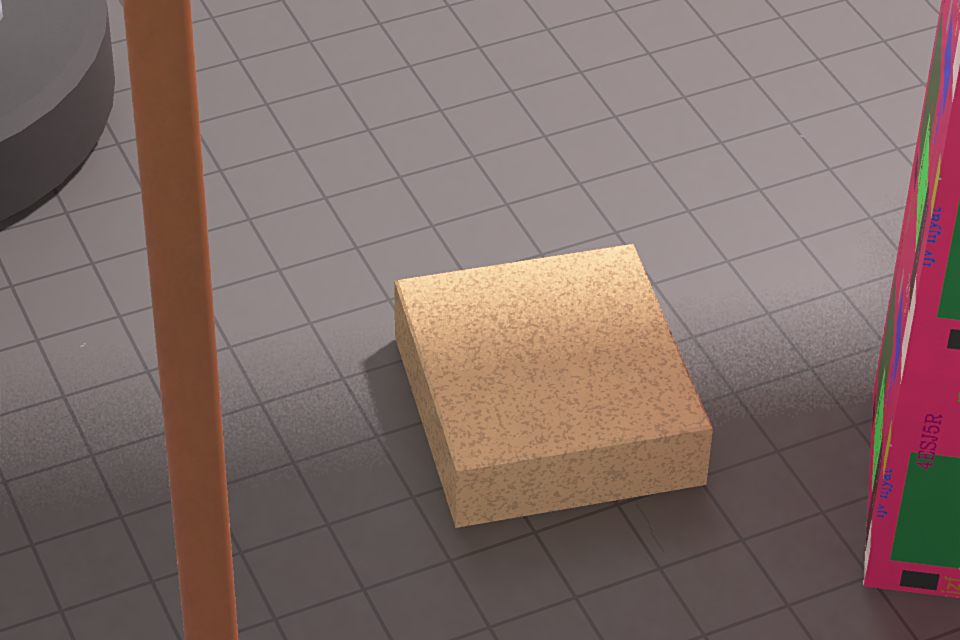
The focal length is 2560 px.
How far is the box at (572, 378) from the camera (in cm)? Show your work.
Physical span ~ 6.9 cm
Opposite edges: (417, 405), (682, 360)
Span in the image = sqrt((682 - 417)**2 + (405 - 360)**2) = 269 px
Distance = focal length * physical span / span in the image = 2560 * 6.9 / 269 = 65.7 cm
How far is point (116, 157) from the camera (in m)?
0.75
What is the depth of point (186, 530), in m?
0.44
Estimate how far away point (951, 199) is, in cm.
54.5
